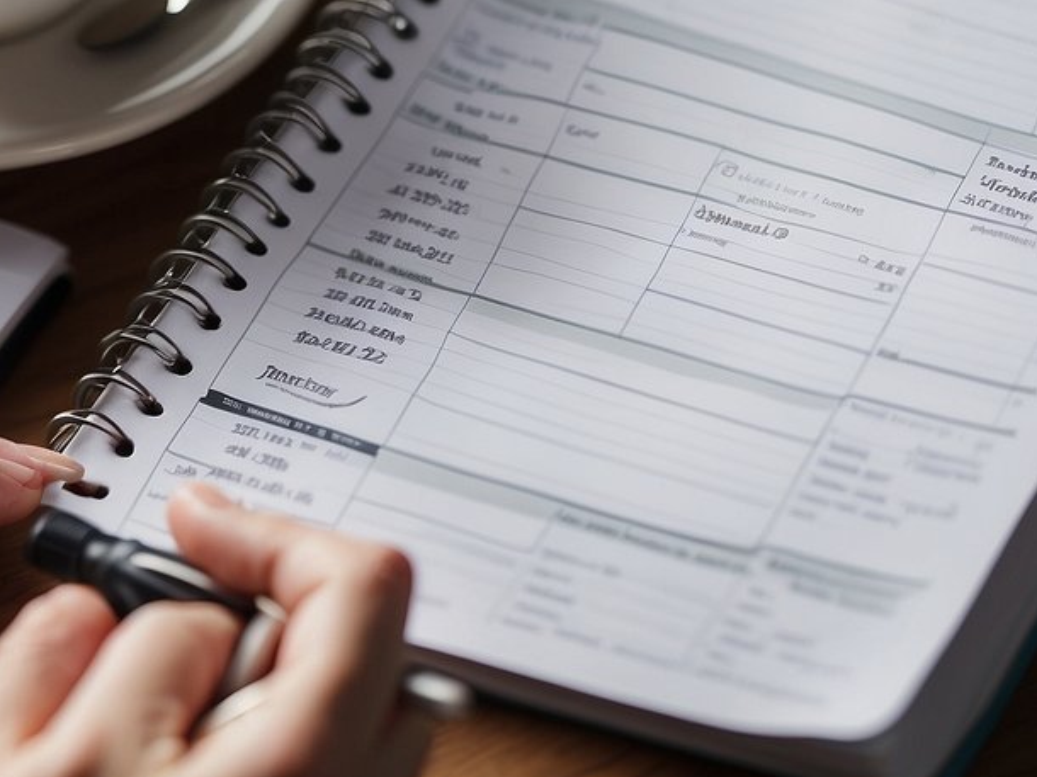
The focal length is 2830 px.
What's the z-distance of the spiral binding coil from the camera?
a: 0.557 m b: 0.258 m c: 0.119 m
a
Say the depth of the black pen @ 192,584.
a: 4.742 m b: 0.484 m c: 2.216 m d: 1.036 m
b
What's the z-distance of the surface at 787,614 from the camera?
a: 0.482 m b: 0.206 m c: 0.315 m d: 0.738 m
a
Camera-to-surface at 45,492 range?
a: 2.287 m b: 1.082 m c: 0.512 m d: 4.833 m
c
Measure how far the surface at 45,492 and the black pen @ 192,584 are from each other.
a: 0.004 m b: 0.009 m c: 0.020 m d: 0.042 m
d
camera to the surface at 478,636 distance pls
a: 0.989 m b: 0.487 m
b
